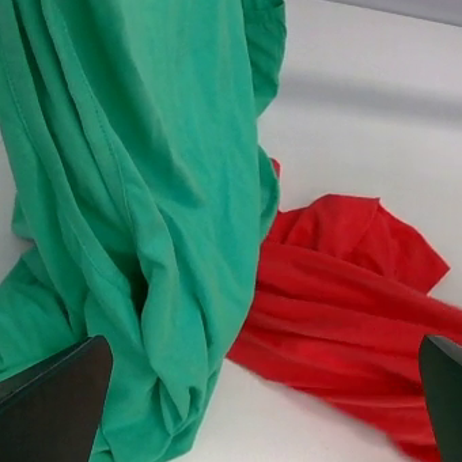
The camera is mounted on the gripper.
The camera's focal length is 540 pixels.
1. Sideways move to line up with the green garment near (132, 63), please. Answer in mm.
left by 55 mm
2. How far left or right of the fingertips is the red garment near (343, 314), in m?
right by 0.058 m
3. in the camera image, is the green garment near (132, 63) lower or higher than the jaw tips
higher
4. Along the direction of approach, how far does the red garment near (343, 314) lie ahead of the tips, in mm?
160 mm
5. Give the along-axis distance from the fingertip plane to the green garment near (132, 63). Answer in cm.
12.9 cm
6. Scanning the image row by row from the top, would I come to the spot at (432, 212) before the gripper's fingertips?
yes
